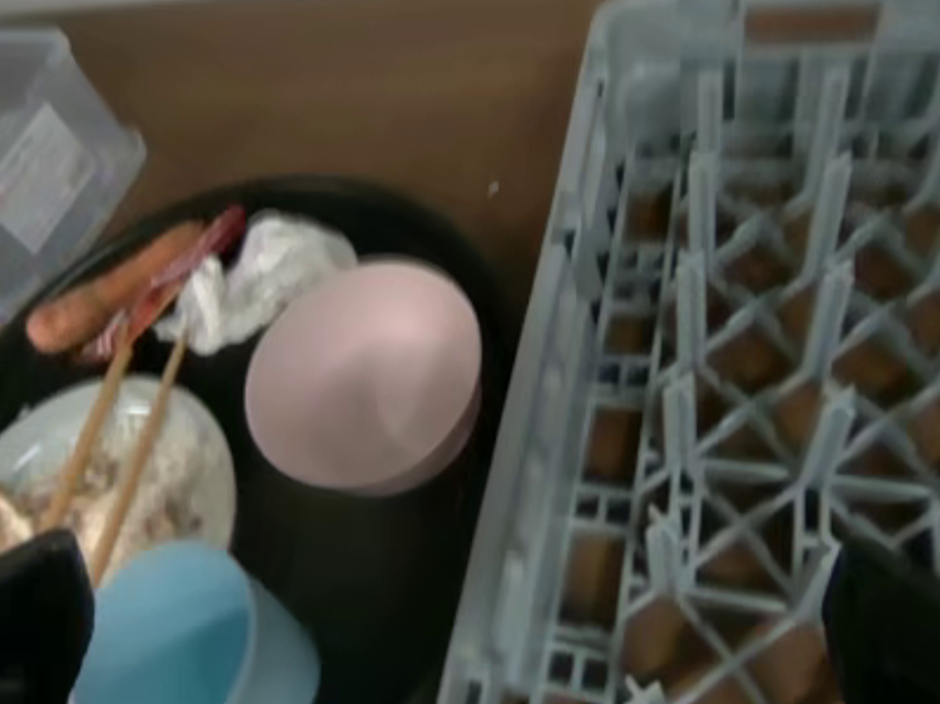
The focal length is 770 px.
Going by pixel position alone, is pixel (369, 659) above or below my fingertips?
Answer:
below
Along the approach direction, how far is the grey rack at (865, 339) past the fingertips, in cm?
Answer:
about 24.0 cm
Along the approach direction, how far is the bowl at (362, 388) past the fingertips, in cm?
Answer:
about 28.3 cm
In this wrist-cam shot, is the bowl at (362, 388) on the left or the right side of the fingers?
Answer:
left
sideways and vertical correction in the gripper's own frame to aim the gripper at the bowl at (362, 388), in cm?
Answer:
4.7 cm left, 14.7 cm down
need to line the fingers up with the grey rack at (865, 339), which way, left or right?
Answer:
right
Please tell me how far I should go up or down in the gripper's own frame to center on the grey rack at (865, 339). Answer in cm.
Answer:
9.4 cm down
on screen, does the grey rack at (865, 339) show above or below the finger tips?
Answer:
above
